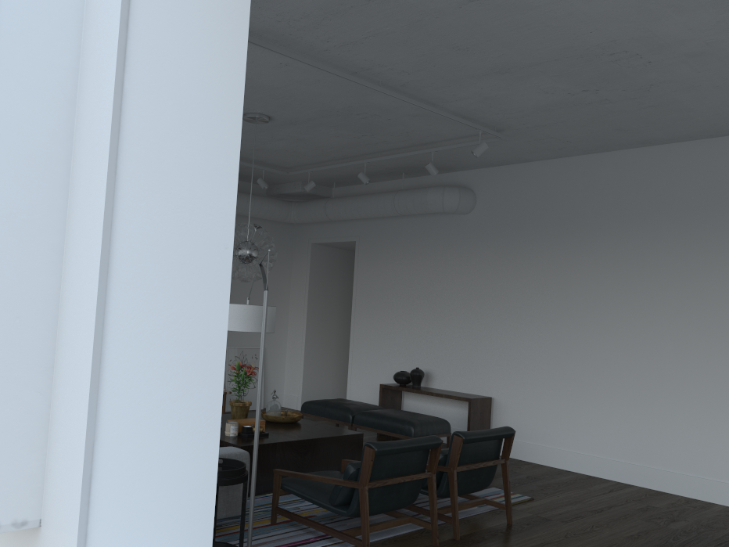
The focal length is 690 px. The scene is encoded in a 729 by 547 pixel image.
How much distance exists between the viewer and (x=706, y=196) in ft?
20.7

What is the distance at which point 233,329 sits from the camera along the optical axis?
201 inches

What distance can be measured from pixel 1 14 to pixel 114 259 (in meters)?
1.49

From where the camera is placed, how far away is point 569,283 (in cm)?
720

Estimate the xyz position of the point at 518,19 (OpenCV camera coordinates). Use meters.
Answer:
(0.91, -1.49, 4.08)

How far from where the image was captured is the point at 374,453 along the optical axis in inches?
159

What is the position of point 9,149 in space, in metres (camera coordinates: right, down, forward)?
(-1.32, -0.46, 2.56)

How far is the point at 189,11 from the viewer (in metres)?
1.78

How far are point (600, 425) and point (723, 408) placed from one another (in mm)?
1161

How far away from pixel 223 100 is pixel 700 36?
347cm

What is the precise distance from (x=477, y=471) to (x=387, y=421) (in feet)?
6.49

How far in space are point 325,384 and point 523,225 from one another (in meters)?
4.22

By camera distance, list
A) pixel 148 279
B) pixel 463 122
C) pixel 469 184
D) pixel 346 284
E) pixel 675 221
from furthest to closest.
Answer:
1. pixel 346 284
2. pixel 469 184
3. pixel 675 221
4. pixel 463 122
5. pixel 148 279

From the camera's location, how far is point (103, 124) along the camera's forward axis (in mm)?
2536

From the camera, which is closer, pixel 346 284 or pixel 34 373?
pixel 34 373

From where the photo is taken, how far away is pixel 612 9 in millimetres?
3893

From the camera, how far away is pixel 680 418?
6310 millimetres

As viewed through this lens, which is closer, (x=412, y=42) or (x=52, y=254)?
(x=52, y=254)

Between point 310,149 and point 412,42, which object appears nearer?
point 412,42

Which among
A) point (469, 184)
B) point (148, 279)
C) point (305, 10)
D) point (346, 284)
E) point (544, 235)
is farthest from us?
point (346, 284)

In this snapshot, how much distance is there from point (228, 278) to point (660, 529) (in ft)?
14.9

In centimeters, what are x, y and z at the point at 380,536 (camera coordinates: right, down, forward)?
(10, 171, 453)

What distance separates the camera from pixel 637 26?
4083 mm
